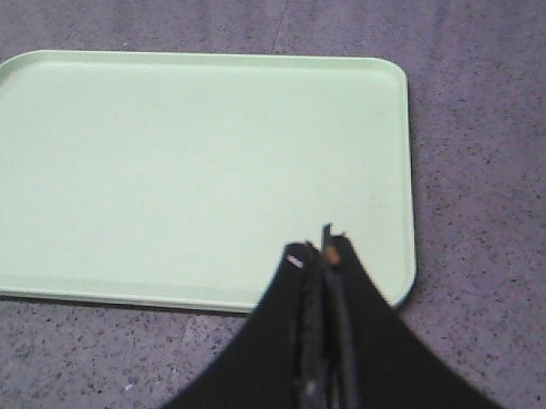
Prompt: what sideways move puts the gripper in line with the tray at (x=141, y=179)? (Unit: cm) Return JSON. Count right as positive.
Response: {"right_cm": -12.5}

Prompt: How much approach distance remains between the fingertips and the tray at (x=141, y=179)? (Unit: cm) Return JSON.
Response: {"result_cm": 25.7}

